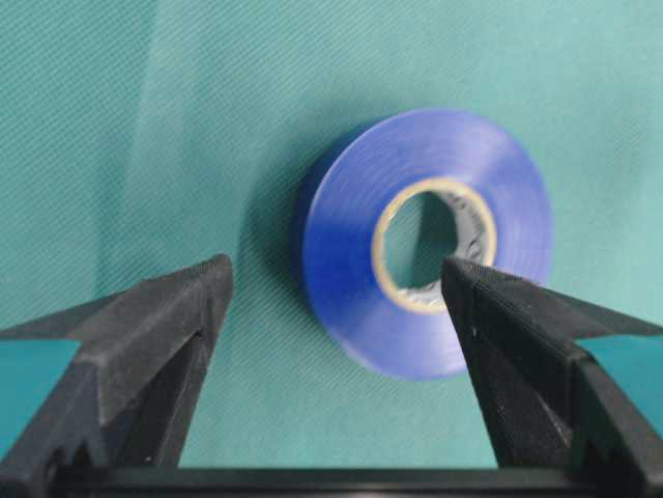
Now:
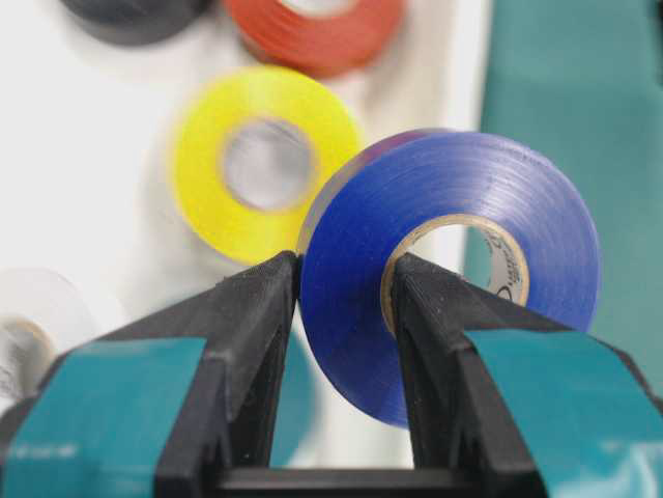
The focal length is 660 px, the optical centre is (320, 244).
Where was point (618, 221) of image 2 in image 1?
out of view
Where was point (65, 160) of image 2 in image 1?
out of view
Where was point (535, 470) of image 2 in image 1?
on the gripper
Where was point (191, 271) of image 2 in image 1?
out of view
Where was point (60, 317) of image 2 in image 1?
out of view
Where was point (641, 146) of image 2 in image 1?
out of view
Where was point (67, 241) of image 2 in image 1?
out of view
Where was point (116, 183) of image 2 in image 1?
out of view
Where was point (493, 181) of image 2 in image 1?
moved
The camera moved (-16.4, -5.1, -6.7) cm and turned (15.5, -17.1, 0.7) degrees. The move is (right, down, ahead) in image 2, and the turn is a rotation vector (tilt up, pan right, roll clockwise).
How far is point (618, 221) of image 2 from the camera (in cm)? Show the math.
Same point in image 1: out of view, so can't triangulate
Depth by eye ≈ 26.3 cm
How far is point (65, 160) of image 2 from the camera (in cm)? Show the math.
Same point in image 1: out of view, so can't triangulate
Depth by eye ≈ 26.7 cm
